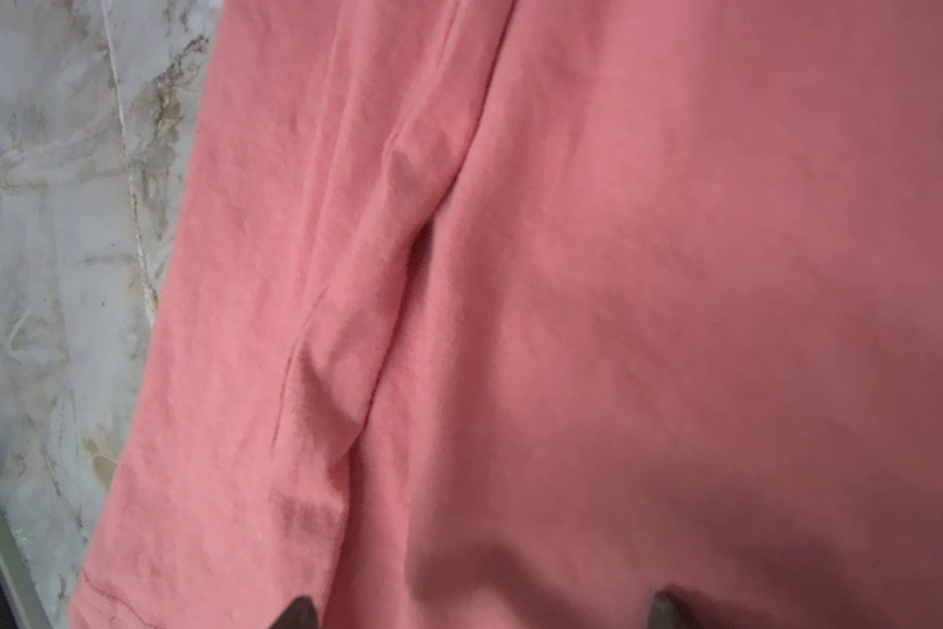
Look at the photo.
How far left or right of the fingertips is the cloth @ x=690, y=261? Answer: 0.038 m to the right
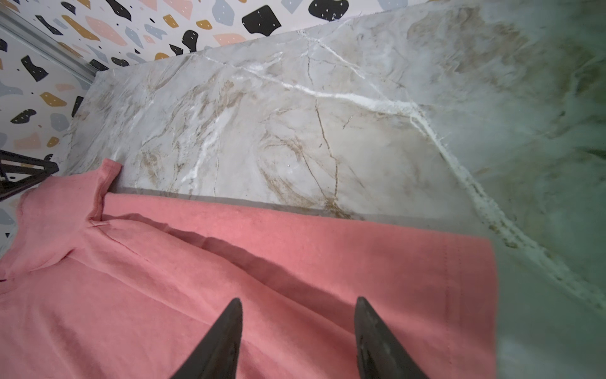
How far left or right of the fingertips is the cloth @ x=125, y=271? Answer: 0.179 m to the left
